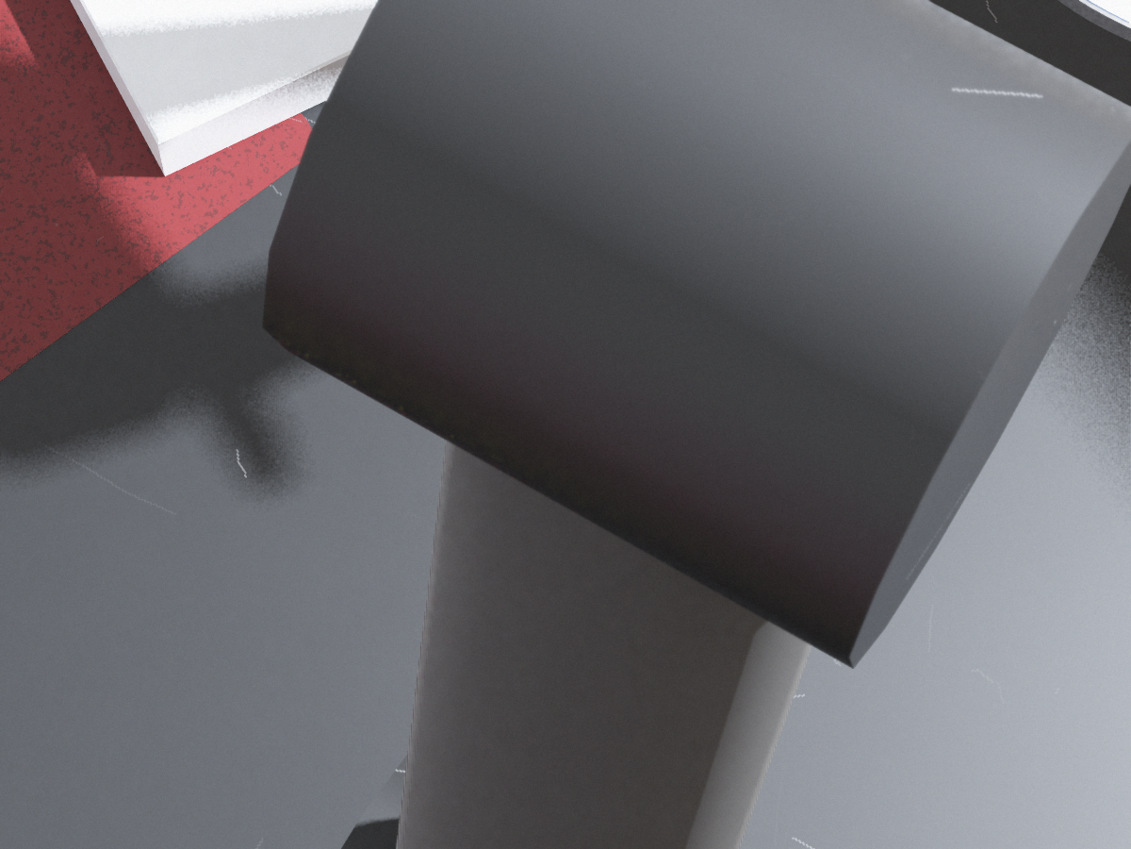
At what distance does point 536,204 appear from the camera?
46.6 cm

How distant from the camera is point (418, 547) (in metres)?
1.002

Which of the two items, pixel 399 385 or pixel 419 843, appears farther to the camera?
pixel 419 843

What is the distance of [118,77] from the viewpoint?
1.034 metres

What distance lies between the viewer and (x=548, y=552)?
0.533 meters

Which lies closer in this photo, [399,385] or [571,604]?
[399,385]

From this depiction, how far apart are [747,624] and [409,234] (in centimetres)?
10.5

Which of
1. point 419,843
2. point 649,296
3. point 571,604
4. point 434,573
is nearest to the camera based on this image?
point 649,296

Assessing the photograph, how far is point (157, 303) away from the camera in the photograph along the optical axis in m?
1.026

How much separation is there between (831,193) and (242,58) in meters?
0.586

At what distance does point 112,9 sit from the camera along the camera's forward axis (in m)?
1.032

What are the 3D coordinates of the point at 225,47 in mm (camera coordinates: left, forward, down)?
(97, 1028, -108)

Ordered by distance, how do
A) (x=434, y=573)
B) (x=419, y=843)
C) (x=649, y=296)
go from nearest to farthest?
(x=649, y=296) → (x=434, y=573) → (x=419, y=843)

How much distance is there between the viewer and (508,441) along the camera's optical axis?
0.487 metres

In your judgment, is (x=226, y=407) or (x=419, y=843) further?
(x=226, y=407)

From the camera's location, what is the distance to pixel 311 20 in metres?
1.031

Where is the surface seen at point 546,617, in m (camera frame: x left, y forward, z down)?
(0.003, 0.551, 0.030)

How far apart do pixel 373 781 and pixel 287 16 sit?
223 millimetres

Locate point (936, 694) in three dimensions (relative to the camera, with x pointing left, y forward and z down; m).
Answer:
(-0.102, 0.988, 0.074)

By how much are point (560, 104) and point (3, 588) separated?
1.839 feet

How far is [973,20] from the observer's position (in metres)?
1.060

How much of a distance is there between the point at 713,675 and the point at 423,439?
456 millimetres

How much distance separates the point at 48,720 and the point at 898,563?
54.1cm
